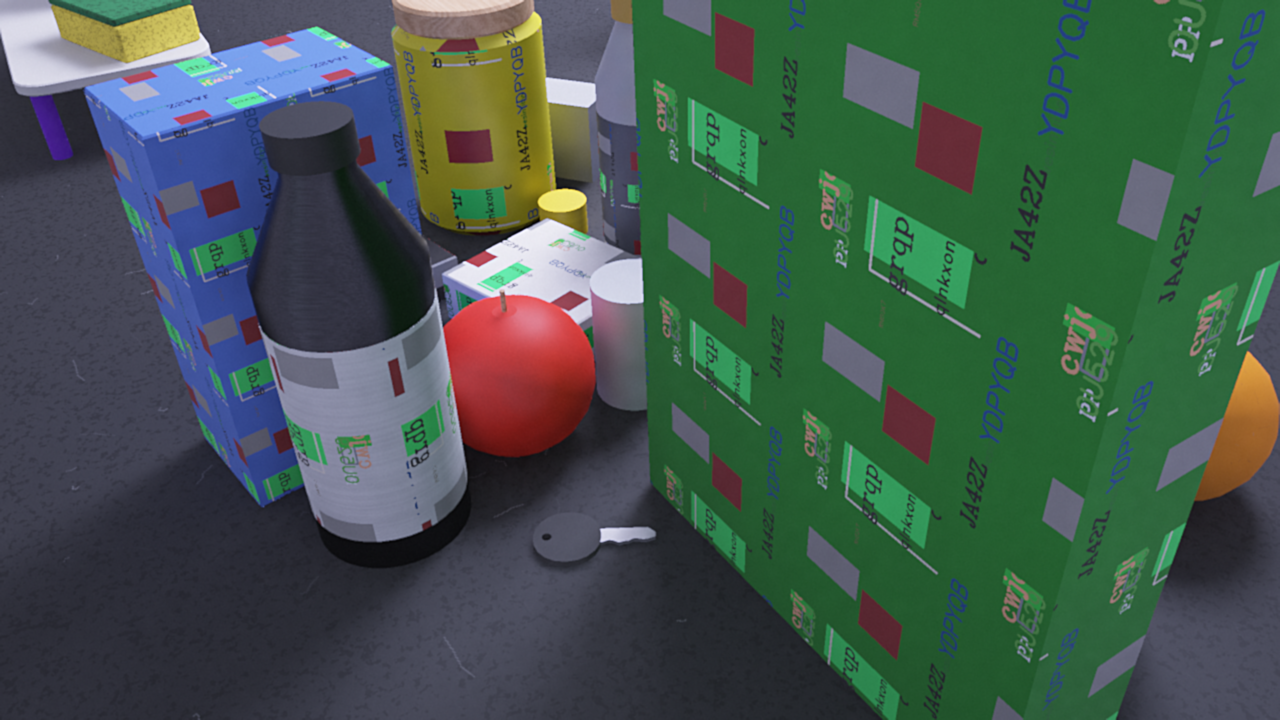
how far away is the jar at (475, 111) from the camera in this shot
Close to 23.5 inches.

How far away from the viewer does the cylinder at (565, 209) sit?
24.7 inches from the camera.

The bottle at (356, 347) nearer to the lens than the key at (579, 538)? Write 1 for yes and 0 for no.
1

